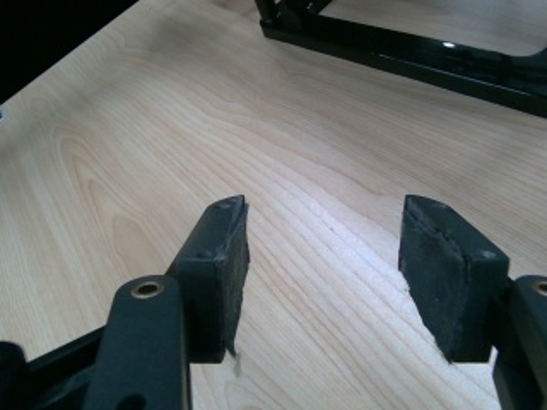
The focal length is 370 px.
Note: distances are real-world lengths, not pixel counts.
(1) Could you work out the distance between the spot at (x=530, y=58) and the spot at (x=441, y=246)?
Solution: Approximately 197 mm.
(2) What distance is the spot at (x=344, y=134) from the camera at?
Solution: Approximately 246 mm.
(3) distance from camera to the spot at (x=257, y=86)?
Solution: Approximately 309 mm.
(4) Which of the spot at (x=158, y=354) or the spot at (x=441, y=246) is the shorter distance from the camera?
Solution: The spot at (x=158, y=354).
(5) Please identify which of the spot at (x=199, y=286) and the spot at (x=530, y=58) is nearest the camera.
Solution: The spot at (x=199, y=286).
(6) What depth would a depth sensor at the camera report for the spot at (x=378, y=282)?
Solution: Approximately 184 mm.
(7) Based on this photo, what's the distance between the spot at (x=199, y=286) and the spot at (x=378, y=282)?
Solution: Approximately 133 mm.
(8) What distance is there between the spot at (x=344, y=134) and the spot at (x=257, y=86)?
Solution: Approximately 101 mm.
